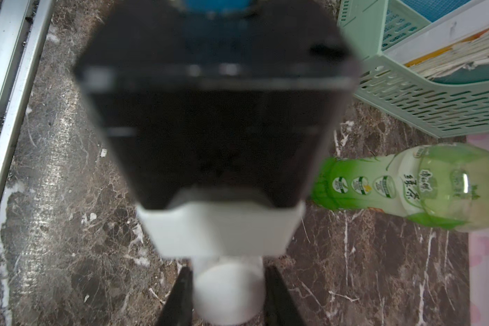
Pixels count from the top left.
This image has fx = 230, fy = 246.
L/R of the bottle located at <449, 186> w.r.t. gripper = right
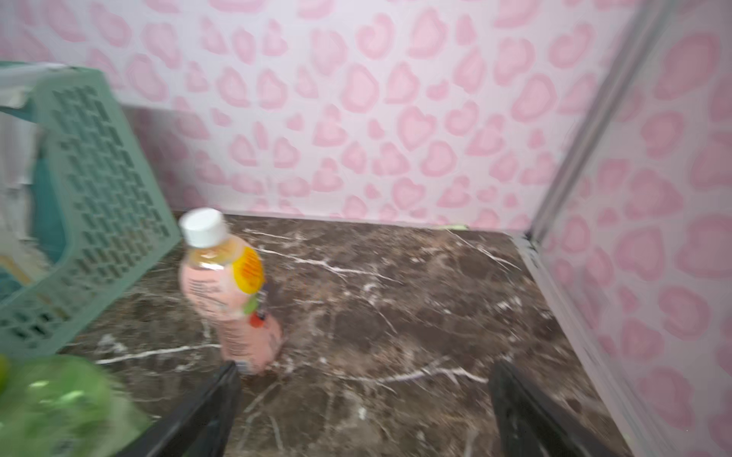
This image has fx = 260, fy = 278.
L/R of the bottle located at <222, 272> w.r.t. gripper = left
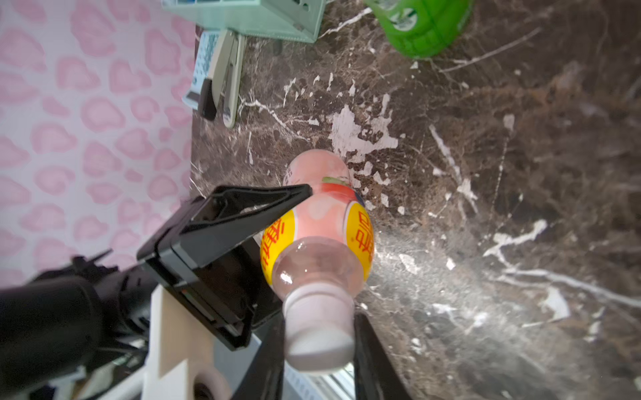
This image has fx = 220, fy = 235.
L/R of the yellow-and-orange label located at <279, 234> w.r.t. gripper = left
